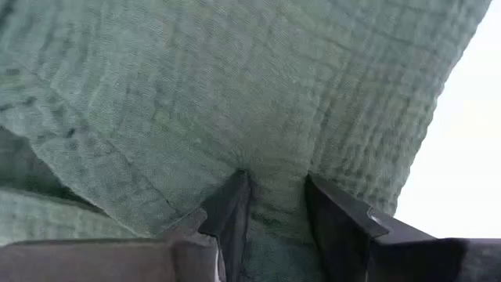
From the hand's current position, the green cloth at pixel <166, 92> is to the left.
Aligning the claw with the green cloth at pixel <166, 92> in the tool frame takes 4.6 cm left and 3.9 cm up.
